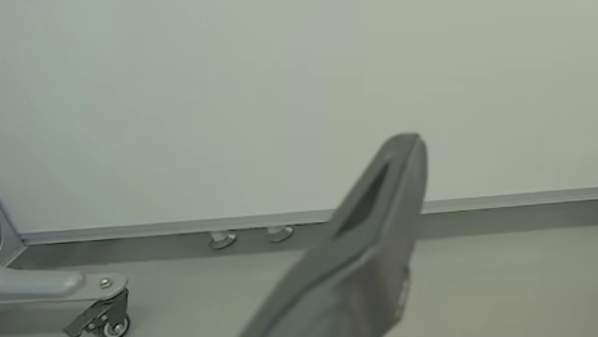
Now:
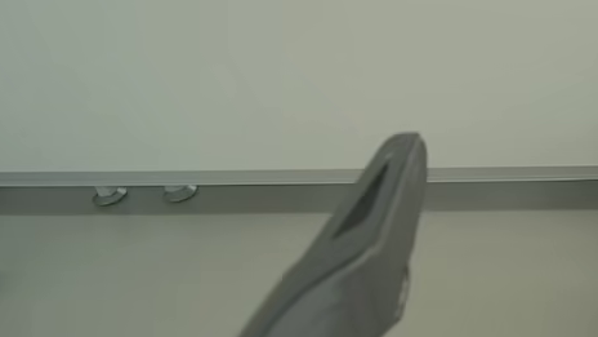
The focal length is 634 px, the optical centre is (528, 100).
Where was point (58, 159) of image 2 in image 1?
[187, 210]
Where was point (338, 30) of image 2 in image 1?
[411, 89]
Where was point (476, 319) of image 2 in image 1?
[534, 312]
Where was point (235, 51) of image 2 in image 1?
[331, 111]
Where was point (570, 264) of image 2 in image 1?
out of view
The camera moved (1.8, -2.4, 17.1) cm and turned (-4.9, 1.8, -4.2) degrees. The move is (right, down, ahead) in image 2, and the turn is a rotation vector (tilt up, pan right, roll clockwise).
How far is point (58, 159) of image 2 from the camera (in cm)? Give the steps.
Match in image 1: (187, 210)
Lens distortion: too large to triangulate
Depth ≈ 70.6 cm
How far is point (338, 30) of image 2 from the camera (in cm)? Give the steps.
Match in image 1: (411, 89)
Lens distortion: small
Corrected for the turn = (411, 89) rotated by (4.9, -1.8, 4.2) degrees = (393, 25)
Disparity in x = 393 − 338 = 55 px
Pixels from centre = 393 − 528 = -135 px
Depth = (focal length × move right − pixels from centre × move ahead) ÷ disparity = (634 × 1.8 − (-135) × 17.1) ÷ 55 = (1141.2 − (-2308.5)) ÷ 55 = 3449.7 ÷ 55 = 62.7 cm
